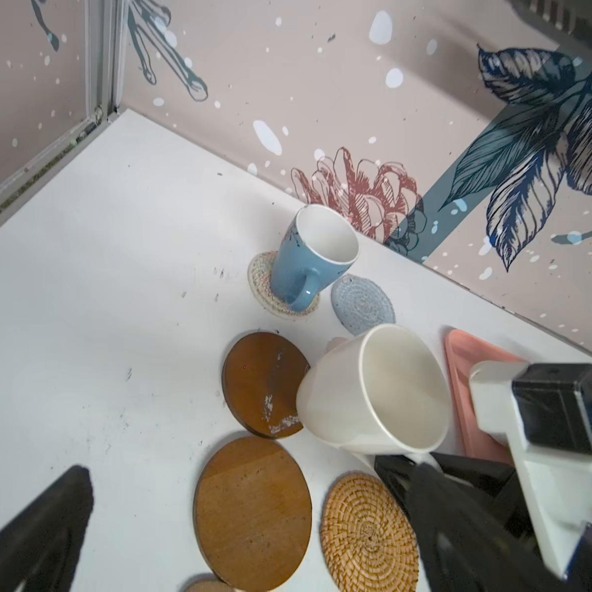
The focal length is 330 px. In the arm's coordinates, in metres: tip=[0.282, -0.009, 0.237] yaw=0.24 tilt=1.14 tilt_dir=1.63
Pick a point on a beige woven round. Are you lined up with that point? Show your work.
Beige woven round: pixel (366, 535)
Going straight down, the gripper lands at: (140, 530)
Gap right in the image ≈ 0.211 m
Gap up in the image ≈ -0.003 m
Image right, in the arm's axes = (cos(yaw), sin(yaw)) = (cos(0.24), sin(0.24)) = (0.971, 0.238)
Image up, in the arm's axes = (-sin(yaw), cos(yaw)) = (-0.238, 0.971)
Move = gap right × image right + gap up × image up = 0.211 × (0.971, 0.238) + (-0.003) × (-0.238, 0.971) = (0.206, 0.047) m
New position = tip + move = (0.282, -0.009) + (0.206, 0.047) = (0.488, 0.038) m
Distance to move = √(0.206² + 0.047²) = 0.211 m
Lined up (within 0.02 m)? 0.211 ≥ 0.02, so no
